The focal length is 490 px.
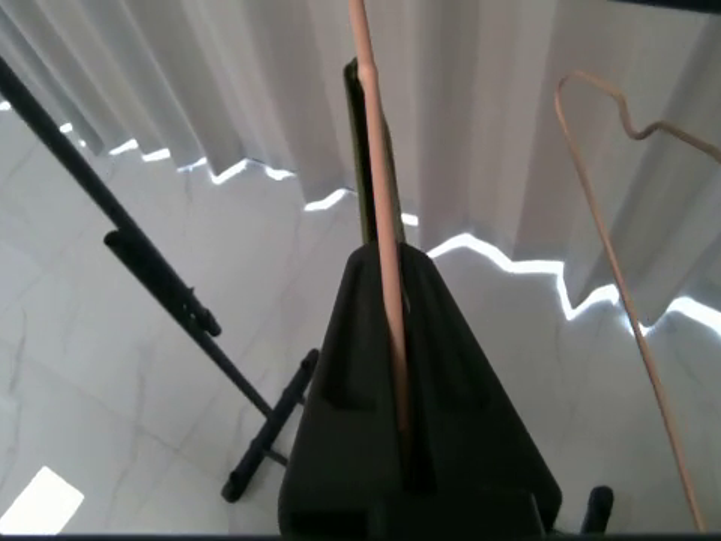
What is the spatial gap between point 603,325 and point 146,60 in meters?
1.418

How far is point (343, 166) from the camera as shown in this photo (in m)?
1.433

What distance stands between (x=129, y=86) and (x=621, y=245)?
140.1 centimetres

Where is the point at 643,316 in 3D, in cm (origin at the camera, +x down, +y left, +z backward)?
(10.7, -66.3, -114.5)

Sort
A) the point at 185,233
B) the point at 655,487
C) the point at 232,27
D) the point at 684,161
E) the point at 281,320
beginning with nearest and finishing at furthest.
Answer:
the point at 684,161, the point at 655,487, the point at 232,27, the point at 281,320, the point at 185,233

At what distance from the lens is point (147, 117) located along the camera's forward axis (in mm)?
1519

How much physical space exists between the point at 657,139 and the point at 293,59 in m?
0.781

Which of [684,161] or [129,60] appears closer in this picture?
[684,161]

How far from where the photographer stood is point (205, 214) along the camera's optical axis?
157.7cm

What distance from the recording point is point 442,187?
119.5 centimetres

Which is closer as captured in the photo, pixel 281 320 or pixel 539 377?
pixel 539 377

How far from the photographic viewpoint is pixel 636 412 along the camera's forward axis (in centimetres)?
108.0

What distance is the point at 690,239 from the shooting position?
0.924 metres

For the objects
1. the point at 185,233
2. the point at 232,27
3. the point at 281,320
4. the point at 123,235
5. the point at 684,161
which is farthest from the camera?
the point at 185,233

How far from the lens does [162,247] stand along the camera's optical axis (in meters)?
1.522

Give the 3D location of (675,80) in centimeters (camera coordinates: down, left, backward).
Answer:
(-29.5, -48.7, -75.5)

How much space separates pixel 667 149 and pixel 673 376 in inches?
21.72

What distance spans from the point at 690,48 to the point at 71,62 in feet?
5.342

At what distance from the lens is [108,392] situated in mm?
1260

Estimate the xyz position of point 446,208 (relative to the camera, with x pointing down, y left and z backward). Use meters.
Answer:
(-0.162, -0.222, -1.258)

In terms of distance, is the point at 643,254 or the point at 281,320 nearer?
the point at 643,254

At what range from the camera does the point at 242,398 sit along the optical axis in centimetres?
121.3

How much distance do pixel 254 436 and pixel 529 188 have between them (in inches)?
33.84
